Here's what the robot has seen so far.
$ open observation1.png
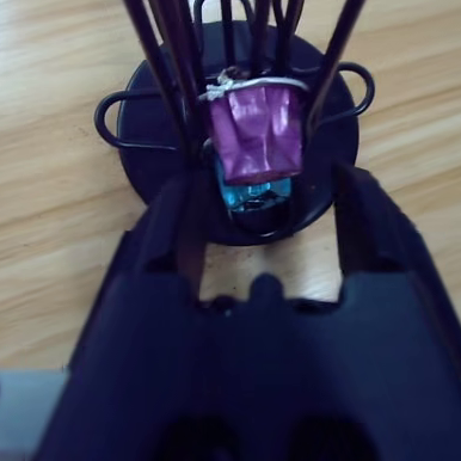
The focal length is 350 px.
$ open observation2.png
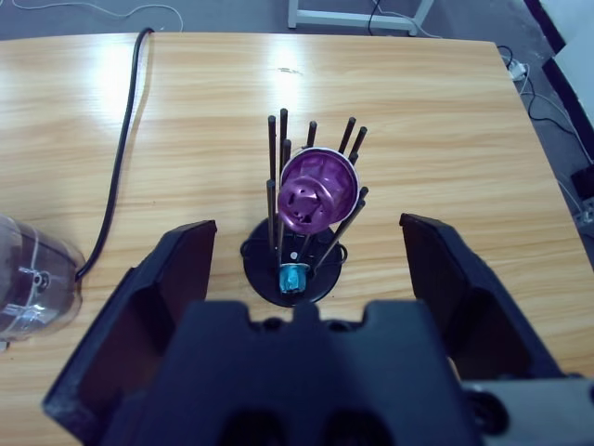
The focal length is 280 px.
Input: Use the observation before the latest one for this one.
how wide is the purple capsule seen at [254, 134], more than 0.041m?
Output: No.
